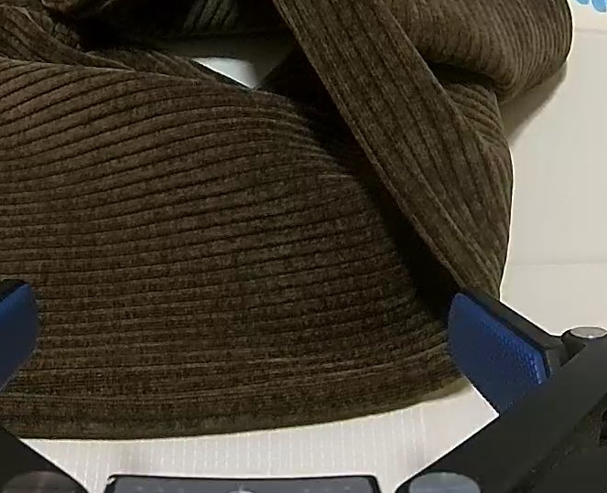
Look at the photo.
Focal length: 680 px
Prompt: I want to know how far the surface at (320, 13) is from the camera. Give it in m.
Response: ~0.278 meters

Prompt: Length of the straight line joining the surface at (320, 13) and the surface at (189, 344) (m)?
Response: ~0.150 meters

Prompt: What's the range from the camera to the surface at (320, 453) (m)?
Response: ~0.273 meters

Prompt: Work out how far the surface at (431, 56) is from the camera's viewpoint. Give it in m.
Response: ~0.309 meters

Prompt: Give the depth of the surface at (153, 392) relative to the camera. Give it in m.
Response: ~0.269 meters

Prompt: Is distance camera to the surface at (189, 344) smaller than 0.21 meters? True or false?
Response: false

